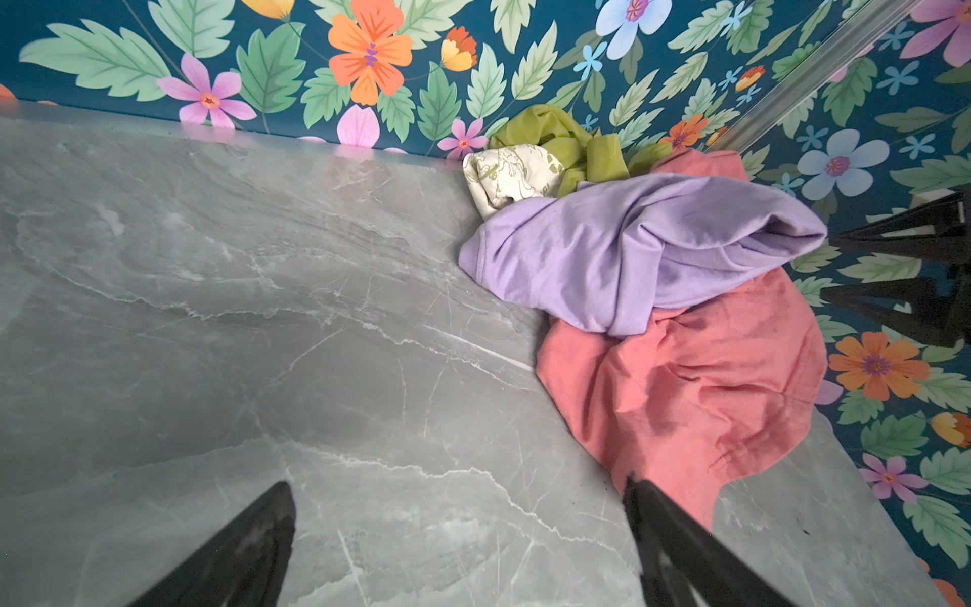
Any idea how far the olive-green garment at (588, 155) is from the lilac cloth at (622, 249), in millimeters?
148
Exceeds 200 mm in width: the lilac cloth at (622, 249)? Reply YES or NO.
NO
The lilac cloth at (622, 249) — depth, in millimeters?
293
